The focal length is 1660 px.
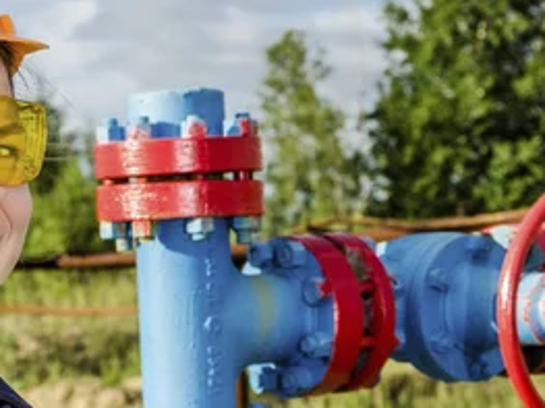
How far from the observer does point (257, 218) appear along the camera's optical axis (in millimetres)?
2848

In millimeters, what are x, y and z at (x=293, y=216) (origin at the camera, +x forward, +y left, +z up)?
(22048, -272, -165)

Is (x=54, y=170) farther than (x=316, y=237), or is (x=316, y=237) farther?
(x=54, y=170)

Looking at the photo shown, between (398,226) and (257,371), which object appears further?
(398,226)

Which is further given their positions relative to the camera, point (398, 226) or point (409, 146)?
point (409, 146)

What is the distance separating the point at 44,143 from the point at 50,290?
10.3 meters

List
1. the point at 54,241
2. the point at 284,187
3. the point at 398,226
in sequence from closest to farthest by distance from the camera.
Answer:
the point at 398,226, the point at 54,241, the point at 284,187

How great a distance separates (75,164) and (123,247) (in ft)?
51.8

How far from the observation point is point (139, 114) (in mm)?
2817

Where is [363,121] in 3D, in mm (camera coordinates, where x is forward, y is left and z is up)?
(23403, -1266, 1153)

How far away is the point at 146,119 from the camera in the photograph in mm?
2796

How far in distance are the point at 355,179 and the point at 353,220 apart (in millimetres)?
19347

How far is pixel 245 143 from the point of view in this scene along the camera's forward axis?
281 cm

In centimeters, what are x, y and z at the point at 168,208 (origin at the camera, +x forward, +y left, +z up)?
(274, 17, -1)

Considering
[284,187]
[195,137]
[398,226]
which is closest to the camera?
[195,137]

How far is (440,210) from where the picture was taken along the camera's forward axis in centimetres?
2438

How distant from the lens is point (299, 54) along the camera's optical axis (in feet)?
76.8

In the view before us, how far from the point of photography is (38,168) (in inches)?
65.5

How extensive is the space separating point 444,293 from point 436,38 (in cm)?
2260

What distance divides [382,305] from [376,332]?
0.16 ft

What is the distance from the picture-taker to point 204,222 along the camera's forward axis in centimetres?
275

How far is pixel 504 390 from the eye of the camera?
961 cm

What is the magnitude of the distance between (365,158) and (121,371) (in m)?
15.3
